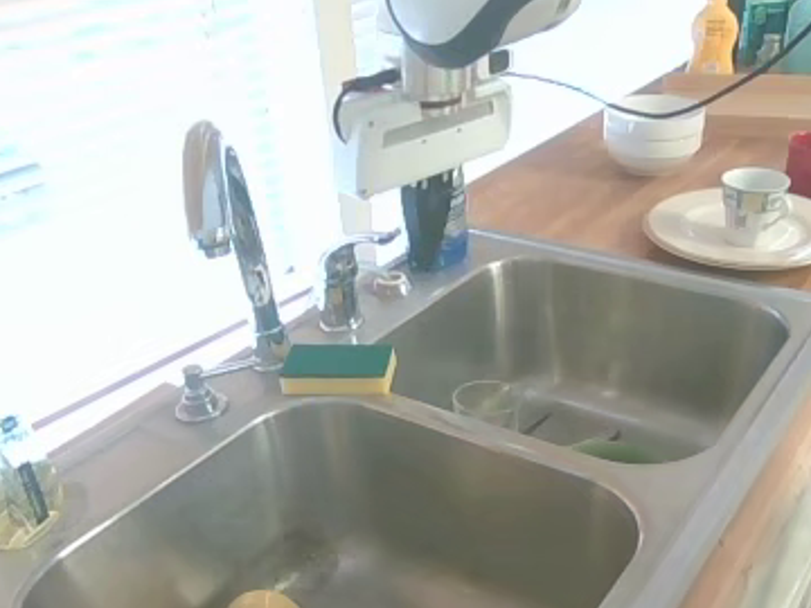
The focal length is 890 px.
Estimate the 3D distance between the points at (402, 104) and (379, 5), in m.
0.079
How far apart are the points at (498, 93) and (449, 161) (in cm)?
8.0
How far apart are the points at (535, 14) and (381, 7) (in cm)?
15.1
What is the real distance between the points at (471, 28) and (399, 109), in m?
0.160
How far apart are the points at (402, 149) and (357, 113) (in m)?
0.057
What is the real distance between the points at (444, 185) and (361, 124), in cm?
13.1
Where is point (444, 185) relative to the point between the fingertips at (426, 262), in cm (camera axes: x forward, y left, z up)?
-4.2, -2.0, 6.5
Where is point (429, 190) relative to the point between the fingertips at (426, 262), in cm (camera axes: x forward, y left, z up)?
-5.6, -0.7, 5.7
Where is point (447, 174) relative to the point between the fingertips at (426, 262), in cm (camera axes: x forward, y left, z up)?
-4.6, -2.3, 7.5
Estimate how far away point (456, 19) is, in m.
0.595
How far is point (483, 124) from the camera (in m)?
0.831
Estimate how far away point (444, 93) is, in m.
0.746
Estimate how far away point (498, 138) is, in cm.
85.6
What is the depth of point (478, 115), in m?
0.825
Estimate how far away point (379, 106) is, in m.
0.728
